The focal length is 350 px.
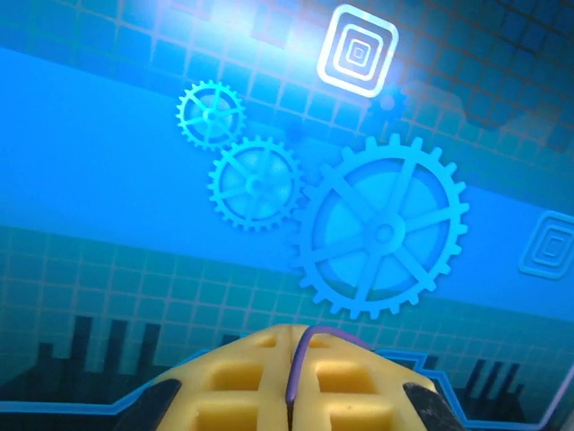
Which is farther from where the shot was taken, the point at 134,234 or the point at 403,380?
the point at 134,234

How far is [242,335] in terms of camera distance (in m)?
0.512

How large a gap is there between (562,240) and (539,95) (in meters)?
0.262

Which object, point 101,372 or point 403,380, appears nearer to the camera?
point 403,380

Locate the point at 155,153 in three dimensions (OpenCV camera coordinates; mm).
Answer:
(-156, -73, 413)

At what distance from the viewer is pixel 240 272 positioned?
483 millimetres

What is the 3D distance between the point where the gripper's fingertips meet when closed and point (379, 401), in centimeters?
3.8

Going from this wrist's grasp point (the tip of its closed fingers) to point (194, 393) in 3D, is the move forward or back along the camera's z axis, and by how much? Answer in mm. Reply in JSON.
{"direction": "back", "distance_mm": 33}

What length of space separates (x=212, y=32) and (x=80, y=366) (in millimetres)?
462

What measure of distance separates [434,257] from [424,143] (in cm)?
18.4

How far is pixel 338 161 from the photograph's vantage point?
18.52 inches

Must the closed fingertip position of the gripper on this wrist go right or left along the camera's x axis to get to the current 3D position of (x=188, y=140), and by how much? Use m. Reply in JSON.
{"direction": "left", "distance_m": 0.119}

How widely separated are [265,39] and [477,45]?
291mm

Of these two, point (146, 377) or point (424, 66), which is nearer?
point (424, 66)

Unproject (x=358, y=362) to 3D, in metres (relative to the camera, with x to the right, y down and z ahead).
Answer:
(0.014, 0.030, 0.070)

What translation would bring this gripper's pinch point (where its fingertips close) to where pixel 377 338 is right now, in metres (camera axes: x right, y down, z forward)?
(0.148, 0.170, 0.481)

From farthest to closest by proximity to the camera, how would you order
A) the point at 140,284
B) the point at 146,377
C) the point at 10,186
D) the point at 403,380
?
the point at 146,377 → the point at 140,284 → the point at 10,186 → the point at 403,380

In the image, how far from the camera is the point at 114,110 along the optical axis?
0.390m

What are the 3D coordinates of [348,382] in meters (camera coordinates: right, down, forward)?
(0.013, 0.035, 0.072)

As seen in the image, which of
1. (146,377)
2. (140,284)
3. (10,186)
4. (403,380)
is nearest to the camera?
(403,380)

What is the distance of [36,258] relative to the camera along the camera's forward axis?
0.415 meters

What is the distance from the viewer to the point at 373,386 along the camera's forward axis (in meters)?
0.065

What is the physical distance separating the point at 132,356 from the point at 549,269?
704 mm

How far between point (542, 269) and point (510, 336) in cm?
13.7

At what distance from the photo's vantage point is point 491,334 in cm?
63.2

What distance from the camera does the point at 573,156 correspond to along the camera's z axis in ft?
1.823

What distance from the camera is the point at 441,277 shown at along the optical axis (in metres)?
0.568
